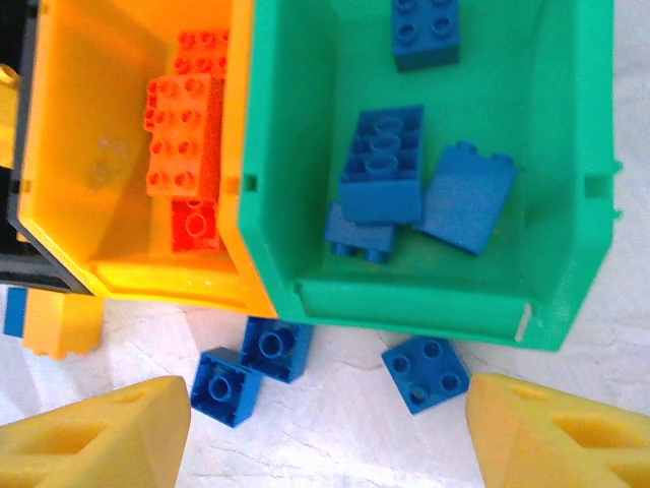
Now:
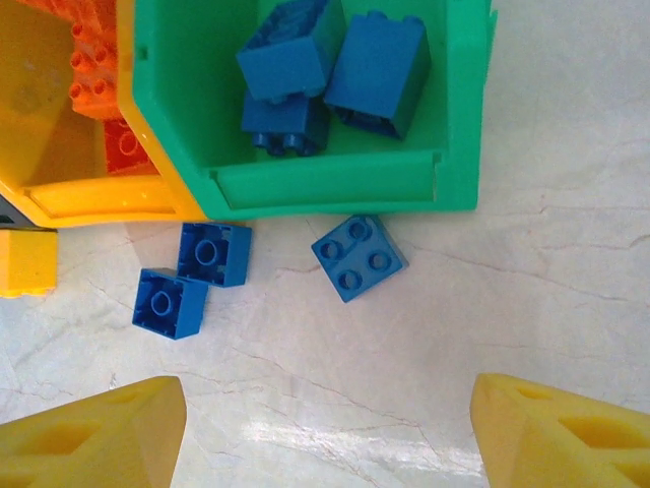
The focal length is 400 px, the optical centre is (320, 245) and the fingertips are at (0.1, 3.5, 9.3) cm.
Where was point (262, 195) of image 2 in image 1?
[342, 310]
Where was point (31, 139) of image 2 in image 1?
[100, 214]
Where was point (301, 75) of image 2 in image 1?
[398, 210]
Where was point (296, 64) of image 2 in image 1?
[396, 201]
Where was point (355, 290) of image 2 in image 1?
[424, 404]
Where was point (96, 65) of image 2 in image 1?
[178, 156]
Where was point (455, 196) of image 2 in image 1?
[540, 339]
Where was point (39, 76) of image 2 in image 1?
[111, 151]
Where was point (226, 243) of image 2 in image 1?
[293, 340]
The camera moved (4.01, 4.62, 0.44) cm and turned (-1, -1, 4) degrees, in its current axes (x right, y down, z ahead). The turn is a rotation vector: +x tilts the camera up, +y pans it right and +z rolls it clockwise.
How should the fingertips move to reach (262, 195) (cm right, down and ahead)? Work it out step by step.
In image 1: (342, 310)
Lens distortion: small
With the camera's turn undone = (342, 310) rotated by (1, 1, -4) degrees = (353, 301)
Disparity in y = 301 - 195 = 106 px
Pixels from centre = 301 - 245 = 56 px
Depth = (focal length * move down - pixels from centre * move ahead) / disparity = (400 * 4.62 - 56 * 0.44) / 106 = (1848 - 24.64) / 106 = 1823.36 / 106 = 17.2 cm
Right of the camera = (x - centre x) * depth / focal length = (262 - 320) * 17.2 / 400 = -2.5 cm
Down from the camera = (y - centre y) * depth / focal length = (195 - 245) * 17.2 / 400 = -2.1 cm
From the fingertips = (right, down, depth) - fingertips = (-2.5, -2.1, 17.2) - (0.1, 3.5, 9.3) = (-2.6, -5.6, 7.9) cm
Is that point where the fingertips would close? no
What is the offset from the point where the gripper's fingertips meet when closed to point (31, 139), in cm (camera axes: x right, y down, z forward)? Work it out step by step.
In image 1: (100, 214)
Lens distortion: small
With the camera's turn undone = (100, 214) rotated by (1, 1, -4) degrees = (107, 222)
Disparity in y = 222 - 139 = 83 px
Pixels from centre = 222 - 245 = -23 px
Depth = (focal length * move down - pixels from centre * move ahead) / disparity = (400 * 4.62 - (-23) * 0.44) / 83 = (1848 - (-10.12)) / 83 = 1858.12 / 83 = 22.4 cm
Right of the camera = (x - centre x) * depth / focal length = (31 - 320) * 22.4 / 400 = -16.2 cm
Down from the camera = (y - centre y) * depth / focal length = (139 - 245) * 22.4 / 400 = -5.9 cm
From the fingertips = (right, down, depth) - fingertips = (-16.2, -5.9, 22.4) - (0.1, 3.5, 9.3) = (-16.3, -9.4, 13.1) cm
Is that point where the fingertips would close? no
